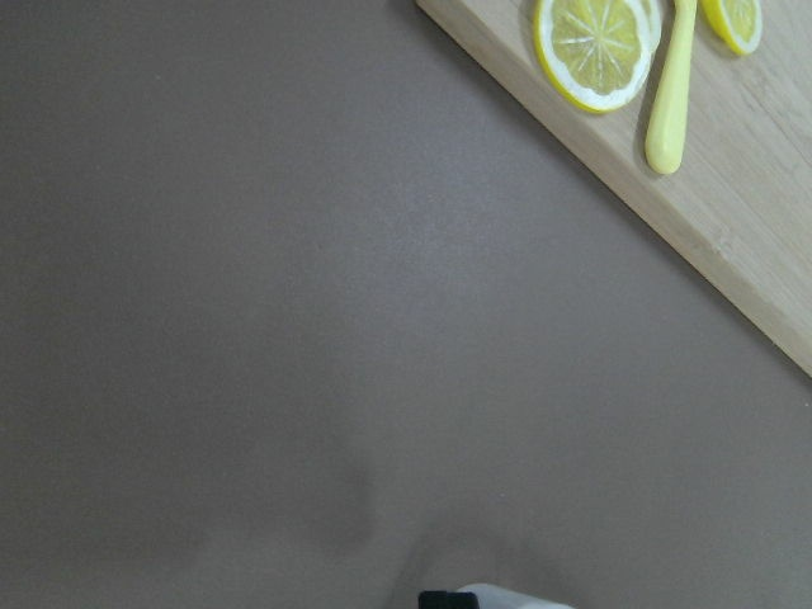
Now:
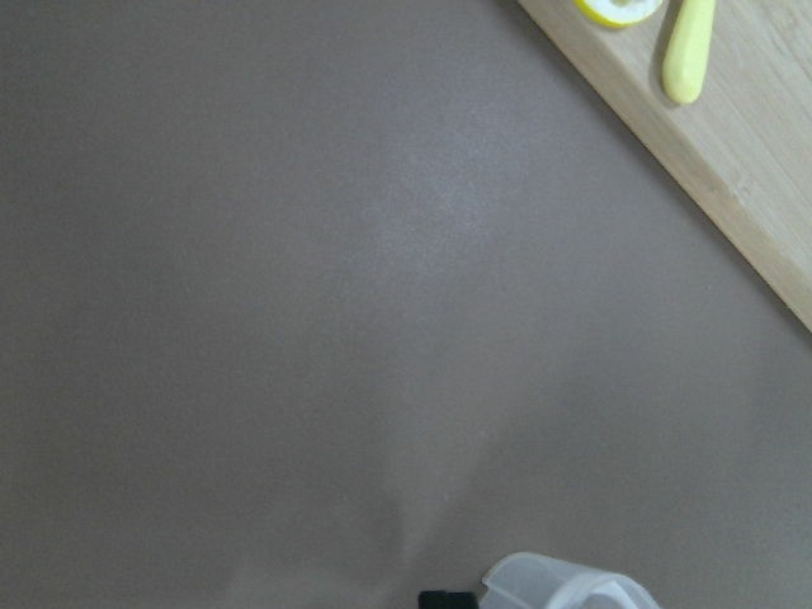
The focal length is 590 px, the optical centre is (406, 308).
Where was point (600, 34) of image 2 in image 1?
[587, 120]
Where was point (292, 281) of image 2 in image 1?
[328, 375]
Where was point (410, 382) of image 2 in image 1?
[436, 455]
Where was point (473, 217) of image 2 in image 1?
[483, 297]
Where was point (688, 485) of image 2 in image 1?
[692, 522]
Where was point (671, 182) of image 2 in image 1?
[659, 240]
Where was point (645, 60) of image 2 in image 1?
[628, 137]
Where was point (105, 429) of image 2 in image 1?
[178, 528]
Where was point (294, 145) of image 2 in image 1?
[324, 252]
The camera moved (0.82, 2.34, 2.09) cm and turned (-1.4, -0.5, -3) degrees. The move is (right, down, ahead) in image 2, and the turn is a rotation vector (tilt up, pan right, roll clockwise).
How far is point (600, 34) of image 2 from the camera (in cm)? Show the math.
In image 1: (587, 120)
Lens distortion: small
Corrected for the turn = (587, 120) rotated by (1.4, 0.5, 3) degrees = (604, 113)
Shift in y = 113 − 34 = 79 px
Pixels from centre = 113 − 308 = -195 px
Depth = (focal length × move down − pixels from centre × move ahead) / shift = (590 × 2.34 − (-195) × 2.09) / 79 = (1380.6 − (-407.55)) / 79 = 1788.15 / 79 = 22.6 cm
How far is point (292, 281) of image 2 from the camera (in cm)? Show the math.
In image 1: (328, 375)
Lens distortion: small
Corrected for the turn = (328, 375) rotated by (1.4, 0.5, 3) degrees = (330, 356)
Shift in y = 356 − 281 = 75 px
Pixels from centre = 356 − 308 = 48 px
Depth = (focal length × move down − pixels from centre × move ahead) / shift = (590 × 2.34 − 48 × 2.09) / 75 = (1380.6 − 100.32) / 75 = 1280.28 / 75 = 17.1 cm
